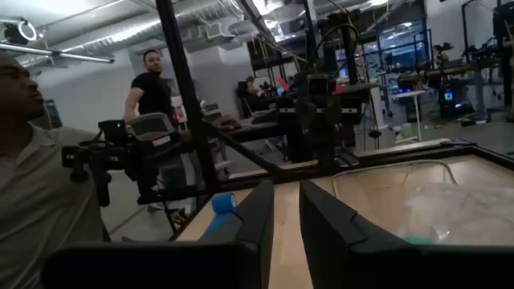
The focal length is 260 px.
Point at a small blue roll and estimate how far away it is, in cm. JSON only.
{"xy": [223, 201], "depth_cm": 64.7}
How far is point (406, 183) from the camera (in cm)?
58.2
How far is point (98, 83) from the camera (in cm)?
425.1
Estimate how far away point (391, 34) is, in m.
4.811
